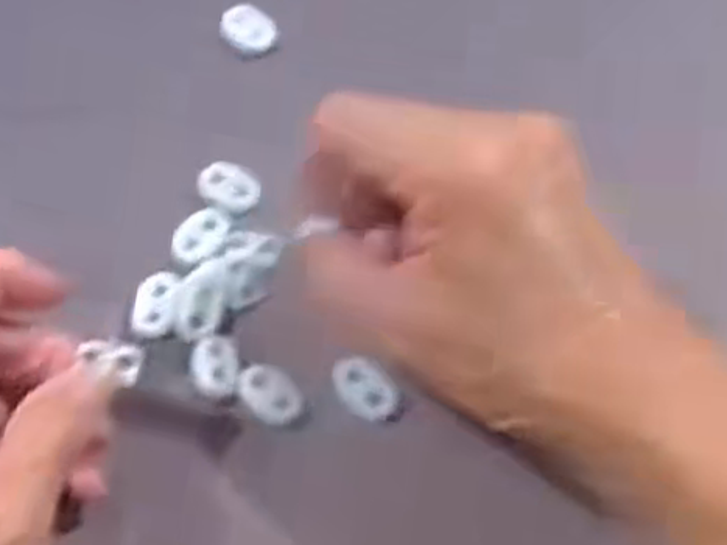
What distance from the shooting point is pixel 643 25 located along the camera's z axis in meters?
0.712

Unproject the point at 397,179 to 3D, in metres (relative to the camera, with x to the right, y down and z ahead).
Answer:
(0.007, -0.025, 0.293)

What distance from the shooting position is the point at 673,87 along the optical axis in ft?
2.335

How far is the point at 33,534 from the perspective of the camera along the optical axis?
0.255 meters

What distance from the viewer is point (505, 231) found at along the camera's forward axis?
269 millimetres

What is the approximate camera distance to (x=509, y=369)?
27.8 centimetres

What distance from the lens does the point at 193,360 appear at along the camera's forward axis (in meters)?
0.338

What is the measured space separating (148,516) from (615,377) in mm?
146

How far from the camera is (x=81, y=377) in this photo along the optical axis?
291 mm

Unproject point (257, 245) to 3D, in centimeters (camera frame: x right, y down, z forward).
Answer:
(-4.0, -0.9, 37.0)

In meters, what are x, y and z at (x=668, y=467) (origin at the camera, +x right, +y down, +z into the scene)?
(0.071, 0.048, 0.276)

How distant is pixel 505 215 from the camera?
27.1 cm

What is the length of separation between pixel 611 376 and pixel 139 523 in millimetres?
148

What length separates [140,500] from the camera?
0.324 meters
